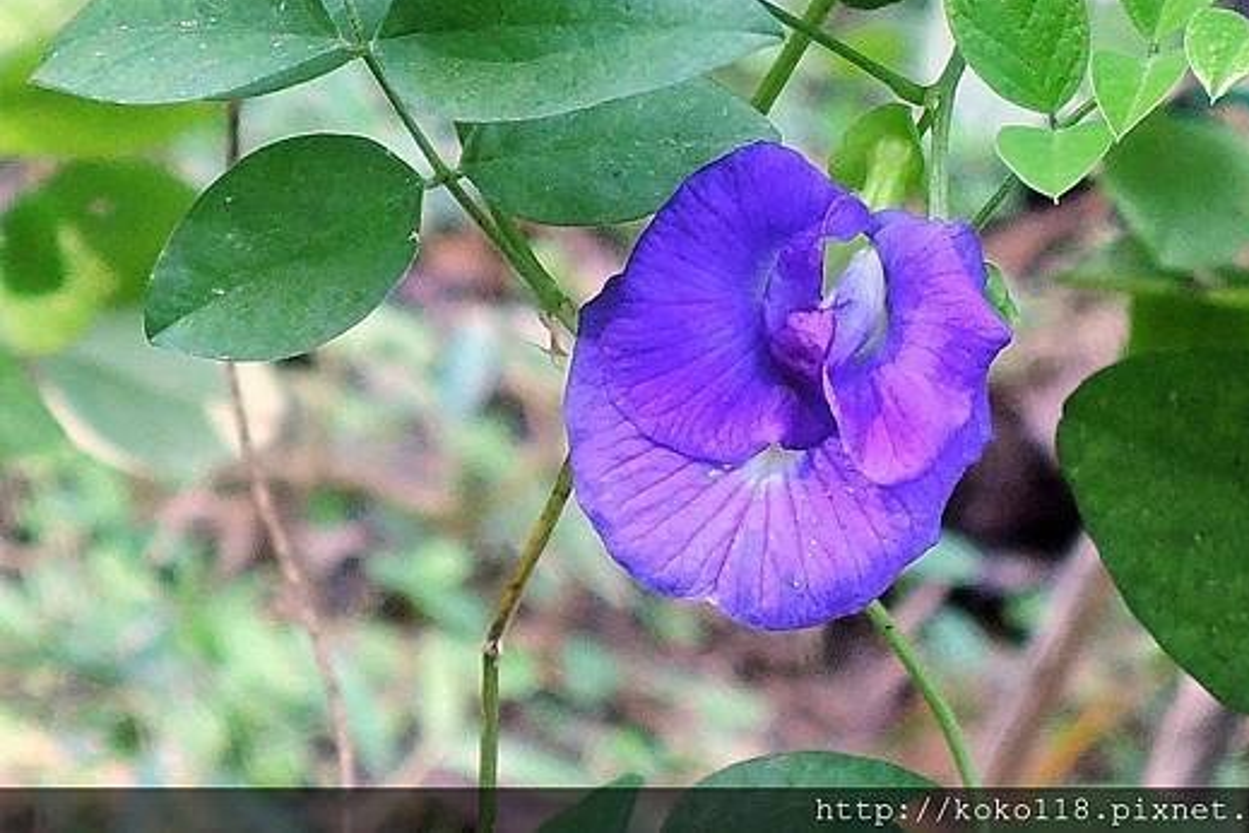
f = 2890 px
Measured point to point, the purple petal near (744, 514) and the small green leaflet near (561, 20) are 2.0 inches apart.
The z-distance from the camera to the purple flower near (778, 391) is 11.0 inches.
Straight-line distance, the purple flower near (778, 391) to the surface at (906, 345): 0.6 inches.
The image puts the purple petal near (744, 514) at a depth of 11.0 inches.
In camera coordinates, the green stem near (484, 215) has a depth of 12.5 inches.
